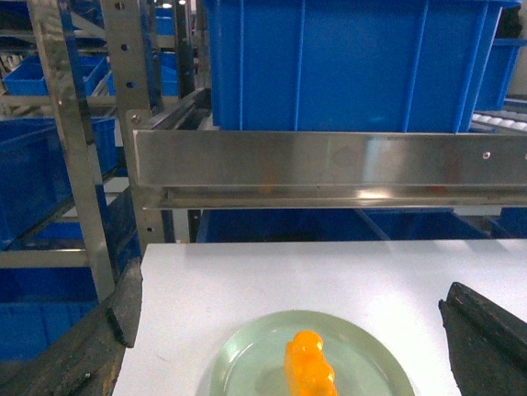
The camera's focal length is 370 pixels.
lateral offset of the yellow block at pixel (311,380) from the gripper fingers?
Right by 3.7 cm
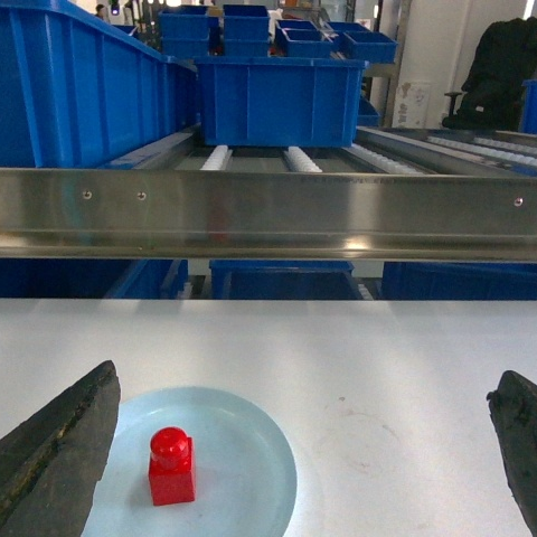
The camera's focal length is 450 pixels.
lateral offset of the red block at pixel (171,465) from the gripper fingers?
Left by 7.8 cm
